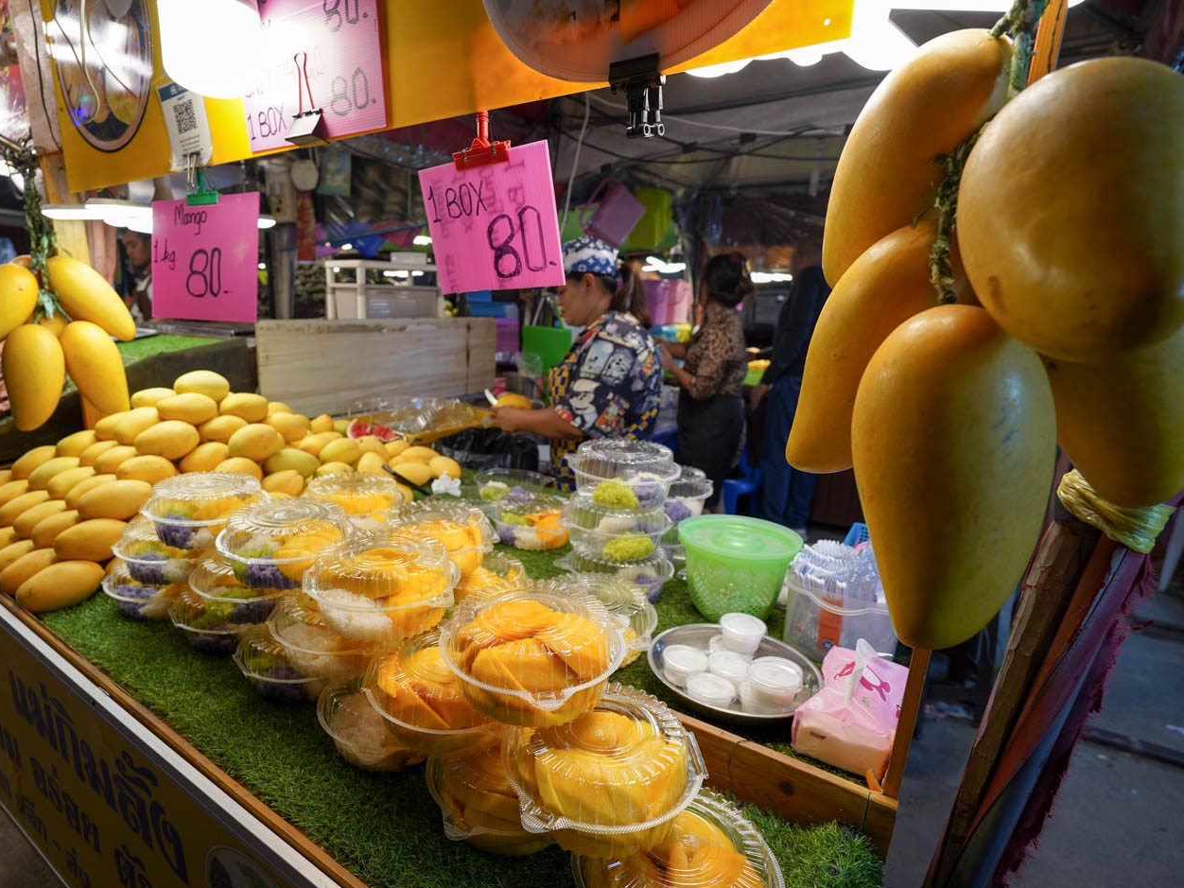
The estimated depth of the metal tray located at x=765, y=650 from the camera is 1.020 metres.
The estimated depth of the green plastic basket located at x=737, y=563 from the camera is 1.076 metres.
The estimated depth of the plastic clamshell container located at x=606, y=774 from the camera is 0.655 metres.
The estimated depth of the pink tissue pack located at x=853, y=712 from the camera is 0.834 metres.
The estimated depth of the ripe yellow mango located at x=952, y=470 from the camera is 0.385 metres.
